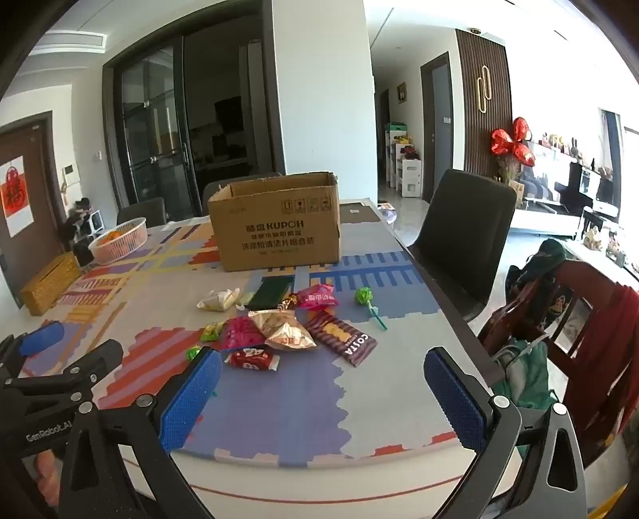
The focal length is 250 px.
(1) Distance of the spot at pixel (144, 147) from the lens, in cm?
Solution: 142.5 centimeters
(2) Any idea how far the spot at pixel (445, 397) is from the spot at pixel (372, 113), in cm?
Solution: 163.7 centimeters
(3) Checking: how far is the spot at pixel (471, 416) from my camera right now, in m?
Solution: 0.060 meters
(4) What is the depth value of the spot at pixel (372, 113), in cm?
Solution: 129.3 centimeters
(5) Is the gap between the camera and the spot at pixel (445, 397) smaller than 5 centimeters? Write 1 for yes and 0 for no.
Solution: 0
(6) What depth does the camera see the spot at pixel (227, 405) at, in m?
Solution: 0.226 meters
